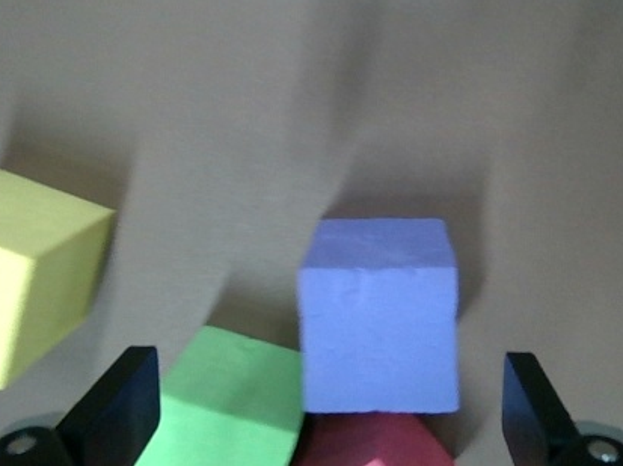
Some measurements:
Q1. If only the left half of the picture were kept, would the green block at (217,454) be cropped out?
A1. no

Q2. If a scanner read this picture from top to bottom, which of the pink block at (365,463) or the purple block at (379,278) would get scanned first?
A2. the purple block

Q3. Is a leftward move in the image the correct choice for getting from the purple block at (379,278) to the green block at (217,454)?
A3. yes

